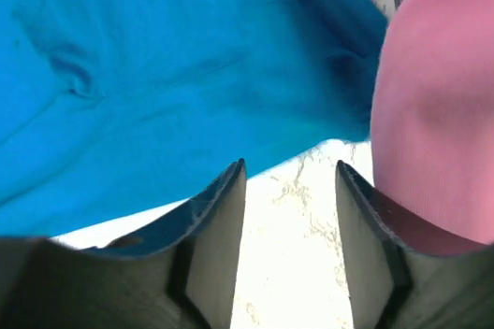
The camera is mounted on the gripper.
* **Euclidean distance to the blue t-shirt located at (164, 52) from fingertips:** 13.9 centimetres
* **gripper advance to level with the pink t-shirt located at (485, 111):** 0.5 centimetres
* **left or right the pink t-shirt located at (485, 111):** right
